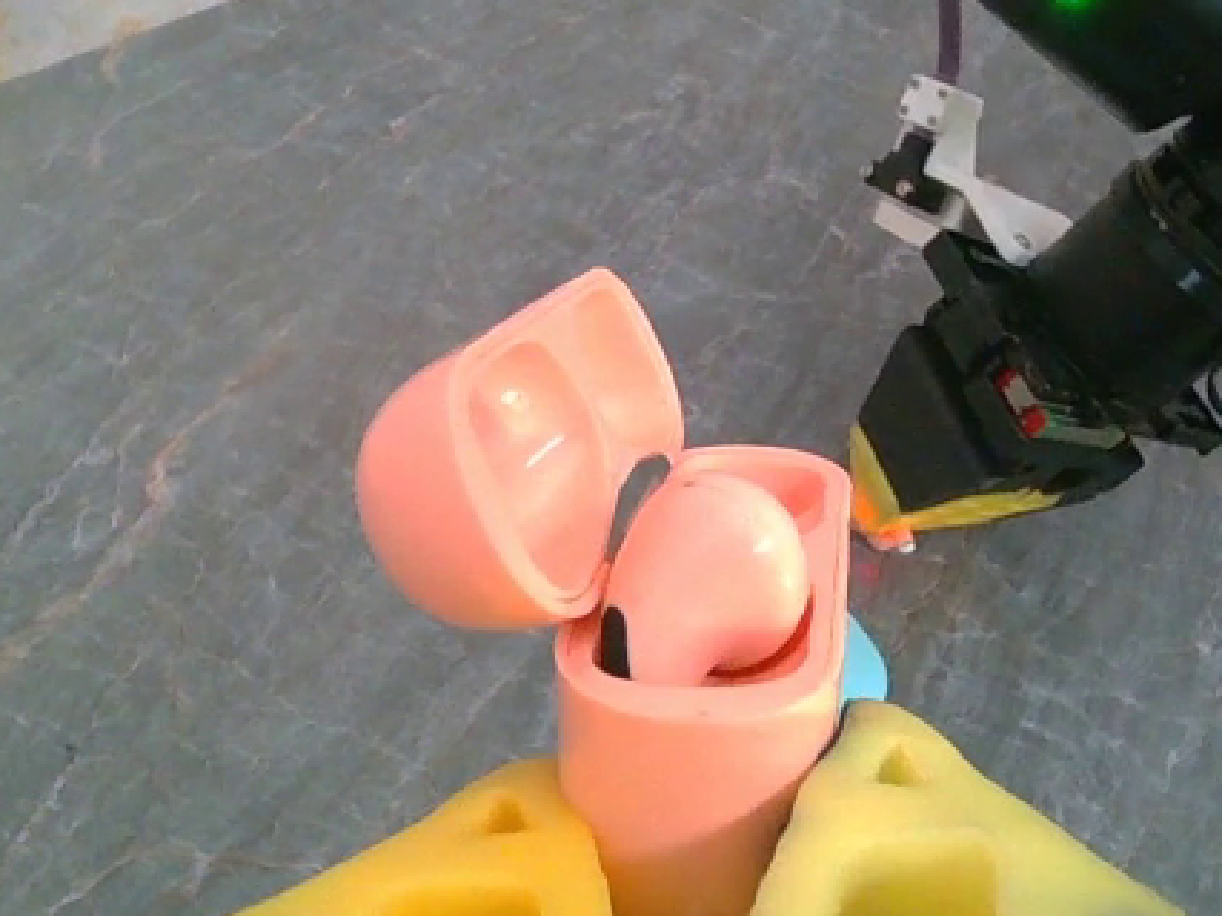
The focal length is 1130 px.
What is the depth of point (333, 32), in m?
0.593
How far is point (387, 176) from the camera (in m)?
0.516
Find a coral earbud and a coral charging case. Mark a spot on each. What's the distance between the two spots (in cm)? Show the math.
Coral earbud: at (705, 596), depth ≈ 8.4 cm
Coral charging case: at (502, 453), depth ≈ 8.7 cm
Offset in the image plane ≈ 1.9 cm
Depth offset = 8.7 - 8.4 = 0.3 cm
Total distance = √(offset in the image plane² + depth offset²) = √(1.9² + 0.3²) = 1.9 cm
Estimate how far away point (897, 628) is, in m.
0.375
